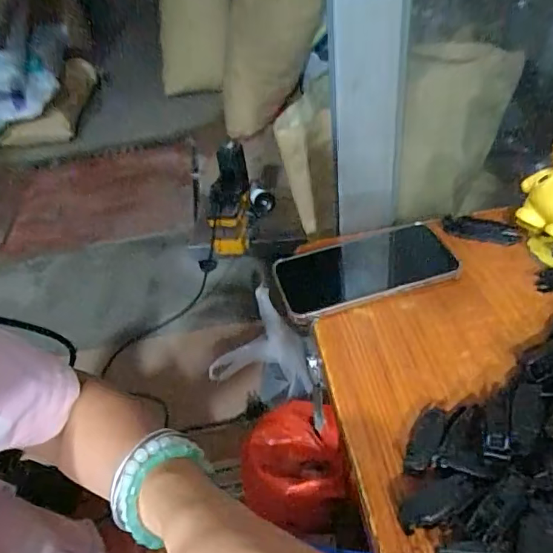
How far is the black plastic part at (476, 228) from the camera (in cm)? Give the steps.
Edge pixels: (441, 222), (521, 237)
Actual span ≈ 8.2 cm
Apparent span = √((521 − 441)² + (237 − 222)²) = 81 px
Focal length ≈ 470 px
Depth = focal length × actual span / apparent span = 470 × 8.2 / 81 = 47.6 cm
